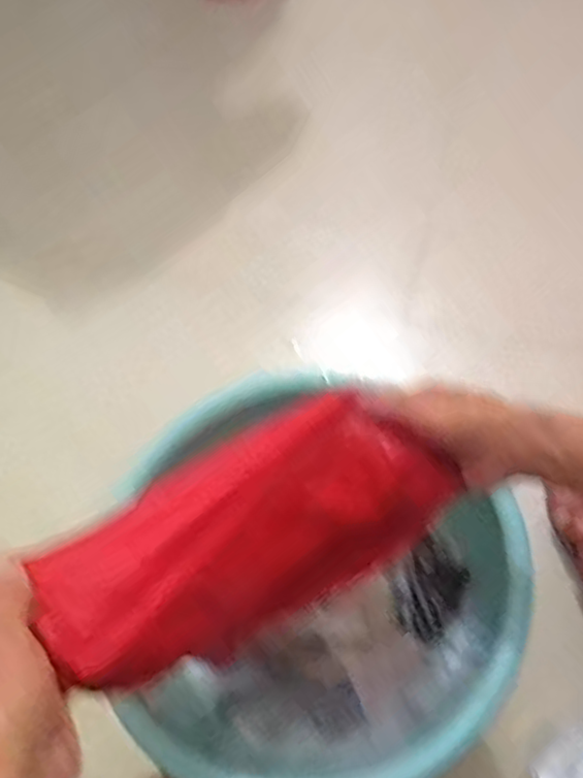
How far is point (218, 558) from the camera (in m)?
0.386
